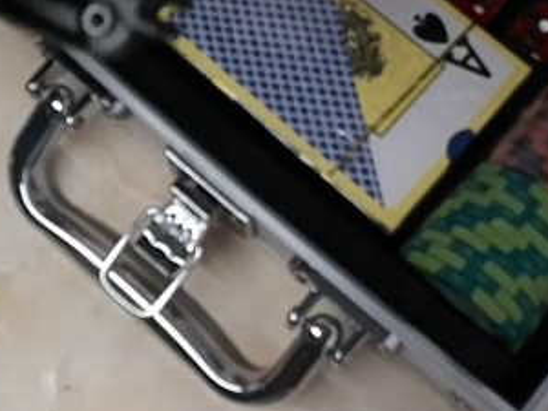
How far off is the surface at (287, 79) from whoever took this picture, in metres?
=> 0.254 m.
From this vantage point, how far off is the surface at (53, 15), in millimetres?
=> Approximately 126 mm.
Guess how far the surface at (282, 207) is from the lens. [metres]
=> About 0.236 m.
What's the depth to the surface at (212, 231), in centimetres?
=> Roughly 26.6 cm from the viewpoint.
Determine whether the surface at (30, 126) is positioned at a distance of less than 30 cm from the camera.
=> yes
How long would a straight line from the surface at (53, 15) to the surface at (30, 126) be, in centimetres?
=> About 13.0 cm.
